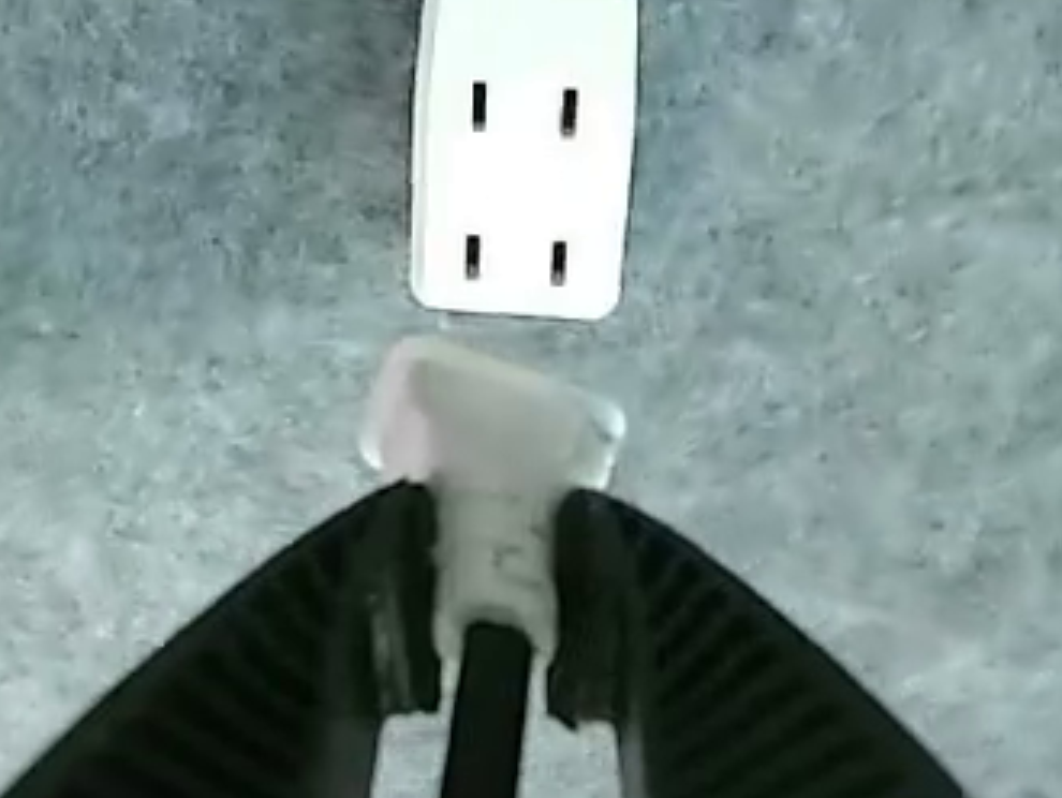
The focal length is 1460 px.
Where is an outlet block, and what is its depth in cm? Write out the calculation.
Pixel: (522, 133)
Edges: (412, 102), (634, 111)
Size in the image = √((634 - 412)² + (111 - 102)²) = 222 px
Physical size ≈ 3.0 cm
Distance = focal length × physical size / size in the image = 1460 × 3.0 / 222 = 19.7 cm
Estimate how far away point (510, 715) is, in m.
0.112
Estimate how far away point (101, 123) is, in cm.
21.7
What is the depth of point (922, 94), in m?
0.234
